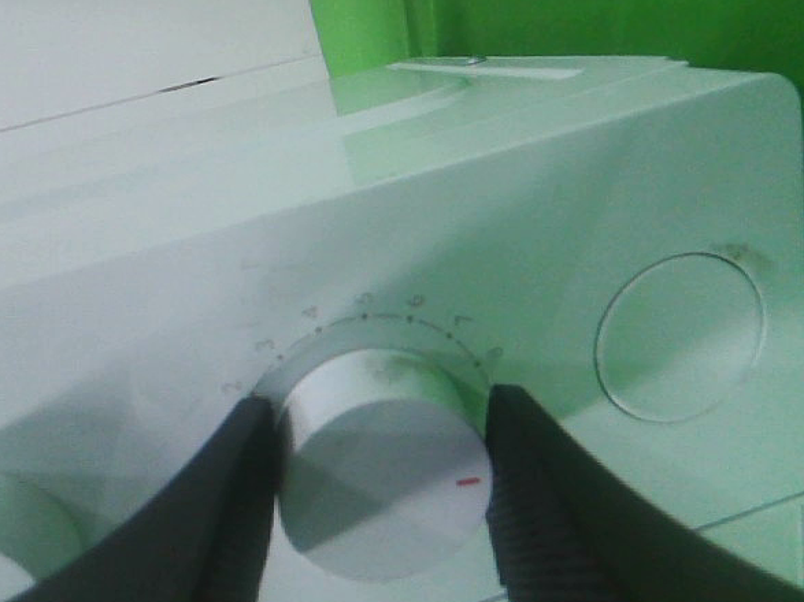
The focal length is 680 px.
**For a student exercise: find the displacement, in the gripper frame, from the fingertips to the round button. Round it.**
Right 6 cm, up 1 cm and forward 1 cm.

